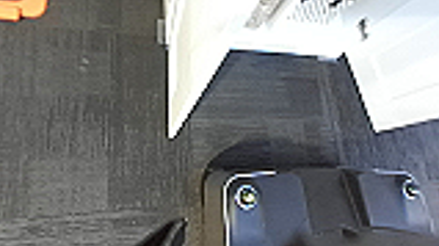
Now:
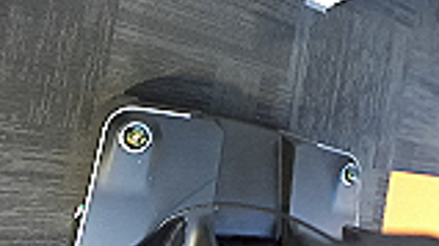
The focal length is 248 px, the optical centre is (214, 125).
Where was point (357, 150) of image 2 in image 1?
[408, 167]
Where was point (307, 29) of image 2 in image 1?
[327, 78]
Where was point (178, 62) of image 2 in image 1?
[239, 132]
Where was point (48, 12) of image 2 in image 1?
[147, 122]
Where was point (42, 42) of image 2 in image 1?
[147, 144]
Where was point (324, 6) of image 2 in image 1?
[333, 58]
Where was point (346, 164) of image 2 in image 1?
[404, 181]
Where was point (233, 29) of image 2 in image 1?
[271, 95]
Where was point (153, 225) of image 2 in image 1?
out of view
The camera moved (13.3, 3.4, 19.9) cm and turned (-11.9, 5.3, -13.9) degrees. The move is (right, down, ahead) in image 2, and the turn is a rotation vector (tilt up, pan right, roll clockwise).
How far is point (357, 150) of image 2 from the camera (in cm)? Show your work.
Same point in image 1: (408, 167)
Lens distortion: small
Without the rotation = (408, 167) rotated by (11.9, -5.3, 13.9) degrees = (360, 153)
Parallax in x = 360 - 357 = 3 px, too small to triangulate
Depth by eye ≈ 107.6 cm
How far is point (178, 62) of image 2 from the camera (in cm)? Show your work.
Same point in image 1: (239, 132)
Lens distortion: small
Without the rotation = (239, 132) rotated by (11.9, -5.3, 13.9) degrees = (220, 84)
Parallax in x = 220 - 178 = 42 px
Pixels from centre = 220 - 214 = 6 px
Depth = (focal length × move right - pixels from centre × move ahead) / parallax = (248 × 13.3 - 6 × 19.9) / 42 = (3298.4 - 119.4) / 42 = 3179 / 42 = 75.7 cm
